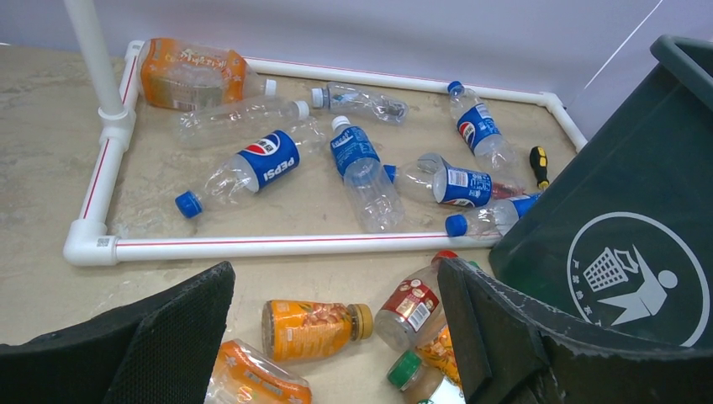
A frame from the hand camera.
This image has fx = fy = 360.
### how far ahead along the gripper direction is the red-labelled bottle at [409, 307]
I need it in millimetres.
109

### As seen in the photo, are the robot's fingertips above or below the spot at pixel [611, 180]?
below

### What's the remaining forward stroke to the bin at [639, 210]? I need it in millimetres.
130

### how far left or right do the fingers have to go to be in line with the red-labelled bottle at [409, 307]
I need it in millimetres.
63 right

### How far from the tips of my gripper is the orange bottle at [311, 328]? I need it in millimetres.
247

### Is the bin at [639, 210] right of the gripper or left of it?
right

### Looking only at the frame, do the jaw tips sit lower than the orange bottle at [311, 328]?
no

